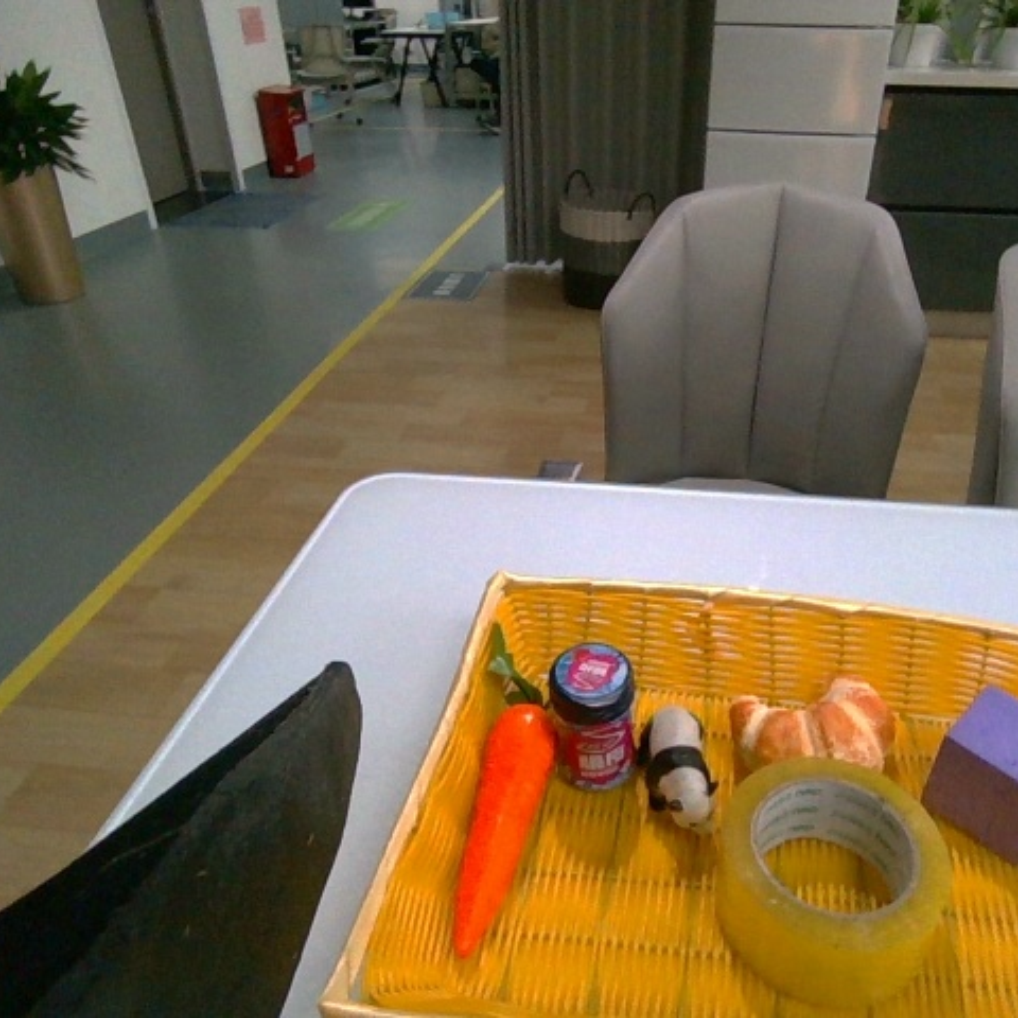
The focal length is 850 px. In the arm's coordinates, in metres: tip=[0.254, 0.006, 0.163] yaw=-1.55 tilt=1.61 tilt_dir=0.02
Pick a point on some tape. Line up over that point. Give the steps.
Tape: pixel (834, 959)
Spot straight below the gripper: below the image
Error right in the image ≈ 0.097 m
Error up in the image ≈ 0.157 m
Image right, in the arm's axes = (cos(yaw), sin(yaw)) = (cos(-1.55), sin(-1.55)) = (0.021, -1.000)
Image up, in the arm's axes = (-sin(yaw), cos(yaw)) = (1.000, 0.021)
Move = error right × image right + error up × image up = 0.097 × (0.021, -1.000) + 0.157 × (1.000, 0.021) = (0.159, -0.094) m
New position = tip + move = (0.254, 0.006) + (0.159, -0.094) = (0.413, -0.088) m
Distance to move = √(0.159² + (-0.094)²) = 0.185 m
Lined up already (within 0.02 m)? 0.185 ≥ 0.02, so no
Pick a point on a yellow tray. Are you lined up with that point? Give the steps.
Yellow tray: pixel (603, 932)
Spot straight below the gripper: below the image
Error right in the image ≈ -0.004 m
Error up in the image ≈ 0.196 m
Image right, in the arm's axes = (cos(yaw), sin(yaw)) = (cos(-1.55), sin(-1.55)) = (0.021, -1.000)
Image up, in the arm's axes = (-sin(yaw), cos(yaw)) = (1.000, 0.021)
Move = error right × image right + error up × image up = -0.004 × (0.021, -1.000) + 0.196 × (1.000, 0.021) = (0.196, 0.008) m
New position = tip + move = (0.254, 0.006) + (0.196, 0.008) = (0.450, 0.014) m
Distance to move = √(0.196² + 0.008²) = 0.196 m
Lined up (within 0.02 m)? 0.196 ≥ 0.02, so no
